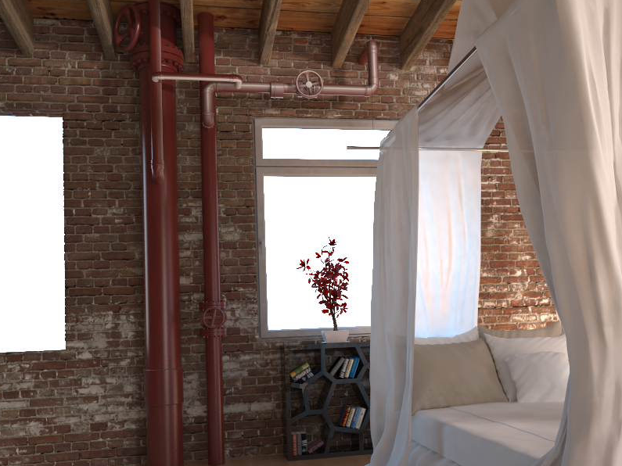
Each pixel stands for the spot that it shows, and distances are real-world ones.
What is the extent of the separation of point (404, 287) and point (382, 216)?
0.48m

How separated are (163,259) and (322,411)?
1612 millimetres

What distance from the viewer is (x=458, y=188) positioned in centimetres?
442

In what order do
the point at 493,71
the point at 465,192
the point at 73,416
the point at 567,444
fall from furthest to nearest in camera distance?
the point at 73,416 > the point at 465,192 > the point at 493,71 > the point at 567,444

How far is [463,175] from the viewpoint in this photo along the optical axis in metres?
4.43

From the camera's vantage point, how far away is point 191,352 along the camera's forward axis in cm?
529

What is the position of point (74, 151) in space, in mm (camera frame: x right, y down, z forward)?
(-1770, -606, 5363)

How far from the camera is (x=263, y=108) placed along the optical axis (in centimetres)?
563

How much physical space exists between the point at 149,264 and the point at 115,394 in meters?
1.02

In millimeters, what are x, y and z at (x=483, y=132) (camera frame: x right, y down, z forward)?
(1093, -639, 4387)

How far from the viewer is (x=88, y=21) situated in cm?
551

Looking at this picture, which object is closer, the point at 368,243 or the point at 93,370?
the point at 93,370

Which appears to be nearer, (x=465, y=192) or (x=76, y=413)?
(x=465, y=192)

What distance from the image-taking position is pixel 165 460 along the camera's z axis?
4849 millimetres

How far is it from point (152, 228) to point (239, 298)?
2.81ft

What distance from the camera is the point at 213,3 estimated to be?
17.3 ft

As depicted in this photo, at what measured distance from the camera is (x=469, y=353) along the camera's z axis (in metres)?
4.03

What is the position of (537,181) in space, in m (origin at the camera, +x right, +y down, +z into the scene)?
(0.82, -0.19, 2.46)

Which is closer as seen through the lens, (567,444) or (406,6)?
(567,444)

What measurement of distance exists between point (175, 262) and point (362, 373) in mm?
1616

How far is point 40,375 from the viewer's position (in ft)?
16.8

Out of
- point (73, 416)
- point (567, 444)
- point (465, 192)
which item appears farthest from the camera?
point (73, 416)

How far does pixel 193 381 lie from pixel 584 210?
3798 mm
